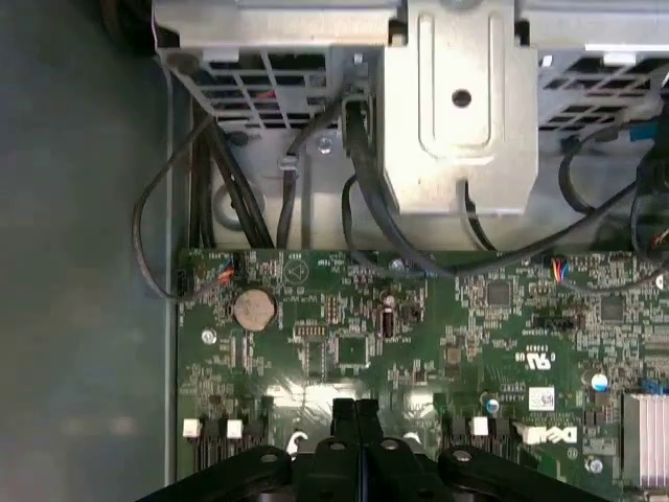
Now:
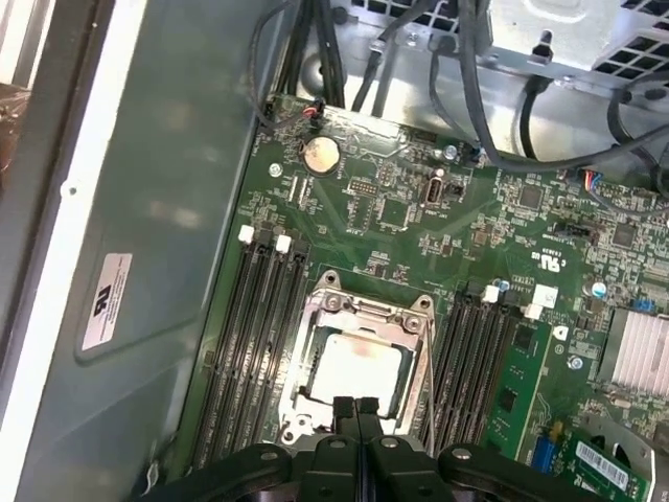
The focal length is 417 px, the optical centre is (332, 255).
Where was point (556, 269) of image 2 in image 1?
[547, 366]
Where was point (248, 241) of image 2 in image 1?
[195, 434]
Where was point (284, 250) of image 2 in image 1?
[238, 435]
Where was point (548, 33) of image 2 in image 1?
[463, 183]
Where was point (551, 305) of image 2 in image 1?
[551, 407]
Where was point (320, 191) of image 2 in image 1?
[264, 347]
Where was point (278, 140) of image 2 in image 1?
[204, 302]
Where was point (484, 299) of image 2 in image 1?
[474, 432]
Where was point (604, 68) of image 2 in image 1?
[543, 128]
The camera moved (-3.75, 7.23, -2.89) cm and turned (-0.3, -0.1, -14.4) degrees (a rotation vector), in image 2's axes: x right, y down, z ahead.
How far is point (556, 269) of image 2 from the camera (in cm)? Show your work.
In image 1: (547, 366)
Lens distortion: small
Without the rotation = (547, 366) rotated by (0.3, 0.1, 14.4) degrees = (513, 414)
Disparity in y = 414 - 269 = 145 px
Pixels from centre = 414 - 255 = 159 px
Depth = (focal length * move down - pixels from centre * move ahead) / disparity = (417 * 7.23 - 159 * (-2.89)) / 145 = (3014.91 - (-459.51)) / 145 = 3474.42 / 145 = 24.0 cm
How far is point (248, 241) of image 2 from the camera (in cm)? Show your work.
In image 1: (195, 434)
Lens distortion: small
Without the rotation = (195, 434) rotated by (0.3, 0.1, 14.4) degrees = (156, 392)
Disparity in y = 392 - 241 = 151 px
Pixels from centre = 392 - 255 = 137 px
Depth = (focal length * move down - pixels from centre * move ahead) / disparity = (417 * 7.23 - 137 * (-2.89)) / 151 = (3014.91 - (-395.93)) / 151 = 3410.84 / 151 = 22.6 cm
